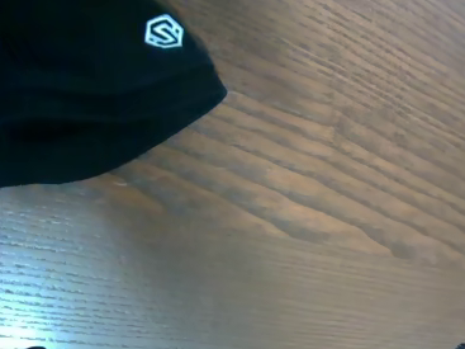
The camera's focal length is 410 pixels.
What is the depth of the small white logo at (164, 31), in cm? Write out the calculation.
True span ≈ 1.7 cm
Endpoints: (145, 29), (183, 33)
Span in the image = √((183 - 145)² + (33 - 29)²) = 38 px
Distance from the camera = focal length · true span / span in the image = 410 · 1.7 / 38 = 18.3 cm
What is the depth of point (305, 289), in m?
0.258
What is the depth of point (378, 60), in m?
0.258
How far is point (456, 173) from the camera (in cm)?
30.0
